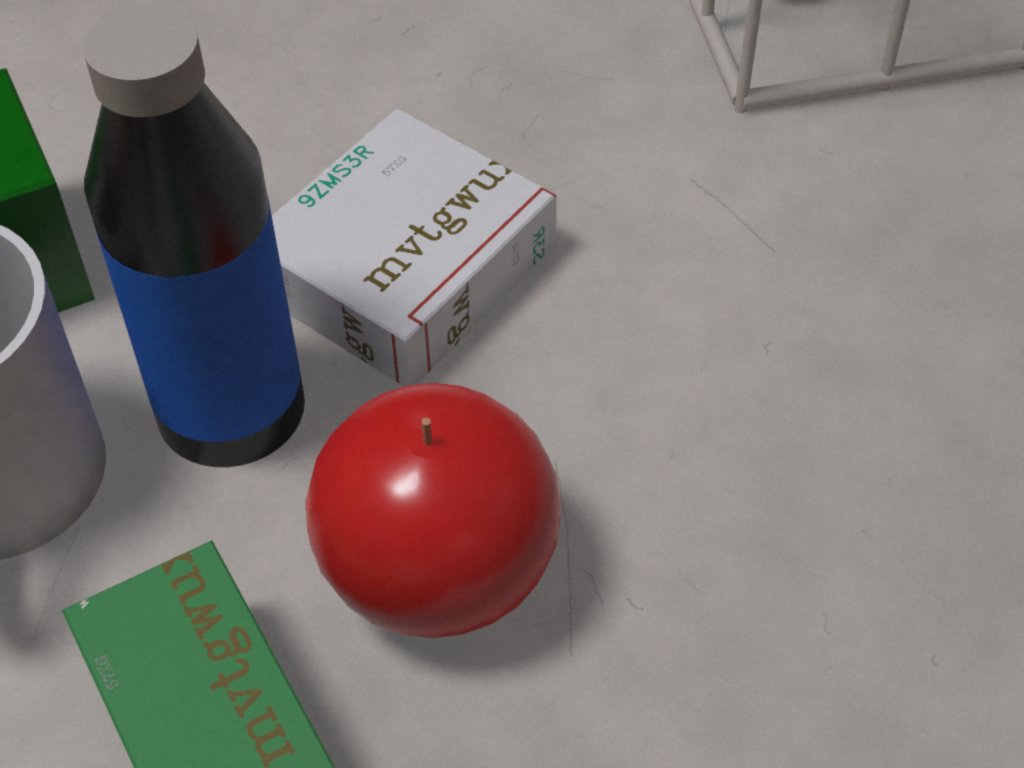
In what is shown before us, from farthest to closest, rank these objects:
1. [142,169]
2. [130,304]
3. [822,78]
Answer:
[822,78]
[130,304]
[142,169]

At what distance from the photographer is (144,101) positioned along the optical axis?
421 mm

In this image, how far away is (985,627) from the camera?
49.9 centimetres

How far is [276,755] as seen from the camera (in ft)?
1.42

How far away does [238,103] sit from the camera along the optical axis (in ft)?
2.11

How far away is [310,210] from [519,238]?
0.245 ft

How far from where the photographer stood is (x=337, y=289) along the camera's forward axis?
1.794 feet

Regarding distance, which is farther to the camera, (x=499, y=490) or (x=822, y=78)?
(x=822, y=78)

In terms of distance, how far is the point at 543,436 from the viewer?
54.4 centimetres

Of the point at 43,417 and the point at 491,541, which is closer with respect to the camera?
the point at 491,541

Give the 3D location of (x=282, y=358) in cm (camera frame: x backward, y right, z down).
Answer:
(-51.6, -7.3, -0.8)

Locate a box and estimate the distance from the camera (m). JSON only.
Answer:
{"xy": [409, 245], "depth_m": 0.559}

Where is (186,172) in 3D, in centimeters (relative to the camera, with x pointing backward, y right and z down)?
(-43.9, -8.9, -5.8)

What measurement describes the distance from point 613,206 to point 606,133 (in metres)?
0.04

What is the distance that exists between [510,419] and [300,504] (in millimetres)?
93

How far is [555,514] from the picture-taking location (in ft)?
1.55

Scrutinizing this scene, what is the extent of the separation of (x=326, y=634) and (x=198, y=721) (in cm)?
6.9

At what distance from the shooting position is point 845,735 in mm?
478
